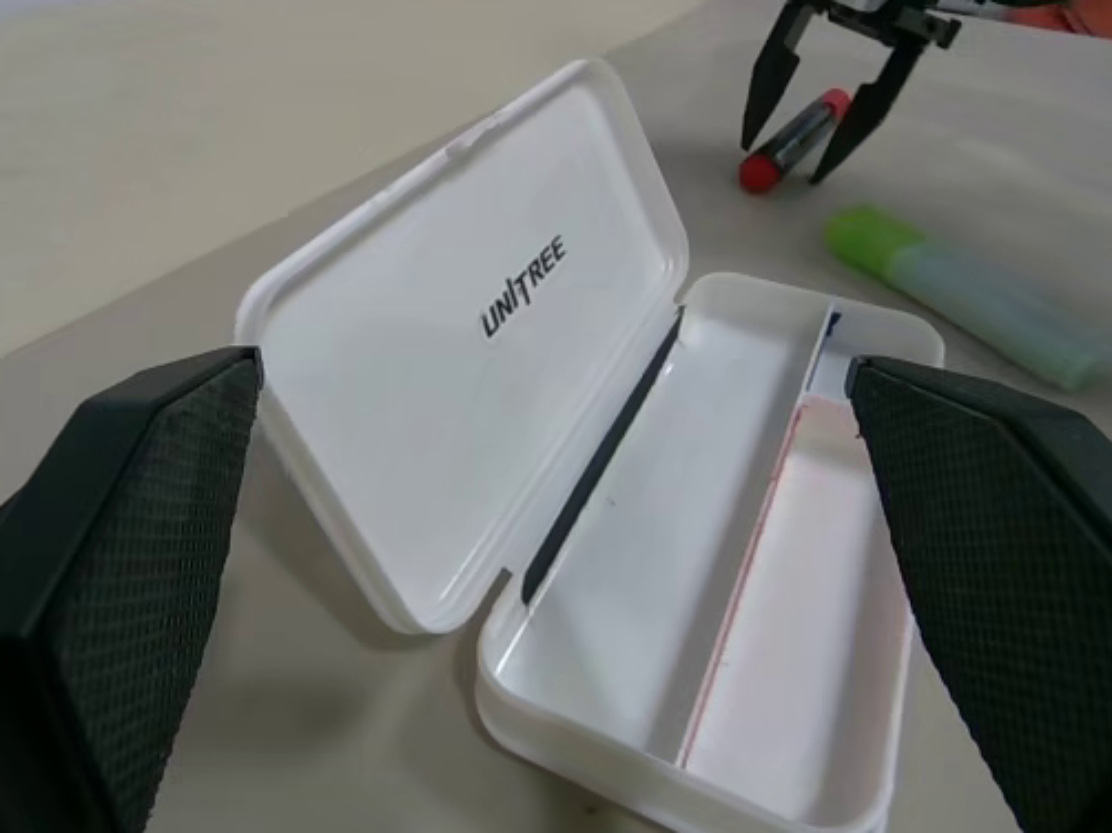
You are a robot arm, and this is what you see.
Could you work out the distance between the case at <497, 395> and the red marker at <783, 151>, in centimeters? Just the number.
24.5
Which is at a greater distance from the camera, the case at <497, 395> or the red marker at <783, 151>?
red marker
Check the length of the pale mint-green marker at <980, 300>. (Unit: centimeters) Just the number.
10.5
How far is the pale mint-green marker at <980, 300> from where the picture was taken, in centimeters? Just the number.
29.2
